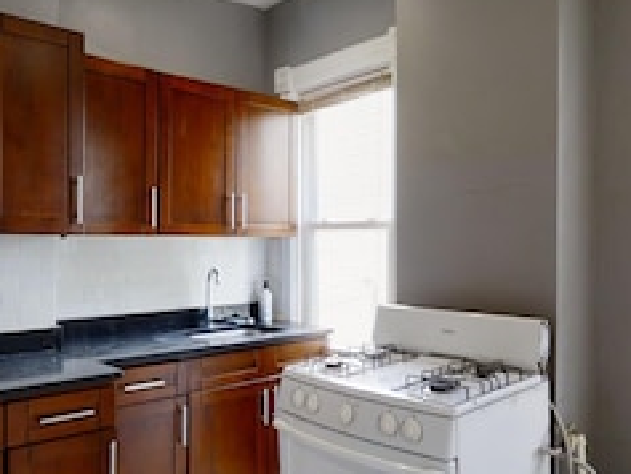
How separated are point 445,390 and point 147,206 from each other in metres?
1.90

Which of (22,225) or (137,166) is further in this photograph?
(137,166)

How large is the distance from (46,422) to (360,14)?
2611mm

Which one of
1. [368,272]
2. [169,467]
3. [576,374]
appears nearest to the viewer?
[576,374]

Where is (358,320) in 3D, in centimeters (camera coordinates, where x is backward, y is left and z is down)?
(-360, -26, 51)

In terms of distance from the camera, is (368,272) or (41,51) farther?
(368,272)

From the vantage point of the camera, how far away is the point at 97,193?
9.98ft

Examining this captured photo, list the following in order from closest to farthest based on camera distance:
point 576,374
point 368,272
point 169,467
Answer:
point 576,374, point 169,467, point 368,272

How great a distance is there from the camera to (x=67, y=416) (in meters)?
2.31

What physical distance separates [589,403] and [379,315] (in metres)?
0.94

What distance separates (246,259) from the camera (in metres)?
4.06

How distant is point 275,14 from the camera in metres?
4.20

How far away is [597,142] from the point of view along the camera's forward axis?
2526 mm

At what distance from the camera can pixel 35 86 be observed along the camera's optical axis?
268 centimetres

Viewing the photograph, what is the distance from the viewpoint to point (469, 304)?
8.43 ft

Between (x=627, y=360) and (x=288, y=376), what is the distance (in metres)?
1.33

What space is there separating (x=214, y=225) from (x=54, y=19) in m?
1.20

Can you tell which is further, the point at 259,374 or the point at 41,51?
the point at 259,374

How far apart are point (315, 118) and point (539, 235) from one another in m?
1.98

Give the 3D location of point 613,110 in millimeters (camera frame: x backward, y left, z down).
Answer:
(-2500, -1176, -477)

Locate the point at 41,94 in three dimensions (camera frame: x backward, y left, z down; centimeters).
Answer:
(-269, 111, -55)

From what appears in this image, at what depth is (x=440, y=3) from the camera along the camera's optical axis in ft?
9.12

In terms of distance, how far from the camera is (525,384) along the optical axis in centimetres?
209
